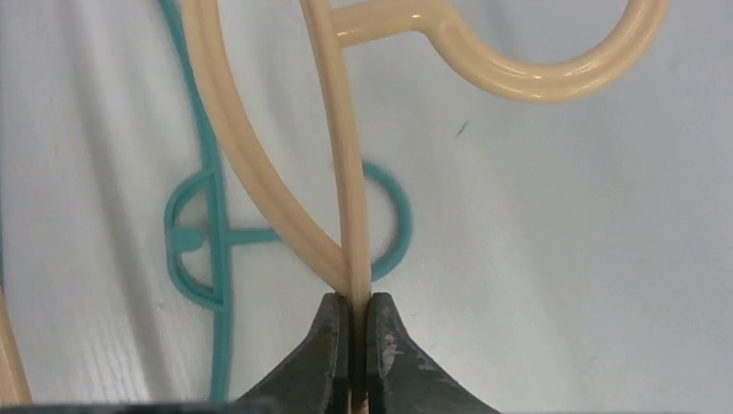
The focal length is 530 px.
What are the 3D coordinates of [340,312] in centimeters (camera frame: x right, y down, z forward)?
(-0.6, 2.5, 12.2)

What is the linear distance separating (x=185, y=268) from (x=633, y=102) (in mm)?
255

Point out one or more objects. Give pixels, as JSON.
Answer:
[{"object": "tan hanger", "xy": [541, 81]}, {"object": "teal hanger", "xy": [220, 335]}]

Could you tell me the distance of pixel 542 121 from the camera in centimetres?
28.5

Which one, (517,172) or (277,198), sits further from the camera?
(517,172)

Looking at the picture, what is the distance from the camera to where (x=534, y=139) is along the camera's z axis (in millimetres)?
283

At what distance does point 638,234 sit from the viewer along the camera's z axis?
0.946ft

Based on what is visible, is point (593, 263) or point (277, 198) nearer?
point (277, 198)

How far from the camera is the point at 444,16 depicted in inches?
5.28

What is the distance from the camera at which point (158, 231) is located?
0.769 feet

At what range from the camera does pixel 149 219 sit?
0.769ft

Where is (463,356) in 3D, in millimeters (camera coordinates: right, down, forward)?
(47, 74, 256)

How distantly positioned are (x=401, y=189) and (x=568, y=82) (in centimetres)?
13.3

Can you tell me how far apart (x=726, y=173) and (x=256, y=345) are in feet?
0.921

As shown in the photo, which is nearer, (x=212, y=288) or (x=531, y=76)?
(x=531, y=76)

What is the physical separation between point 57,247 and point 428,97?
0.606 feet

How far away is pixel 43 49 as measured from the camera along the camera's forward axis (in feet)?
0.773

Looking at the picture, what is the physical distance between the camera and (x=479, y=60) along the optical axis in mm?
135
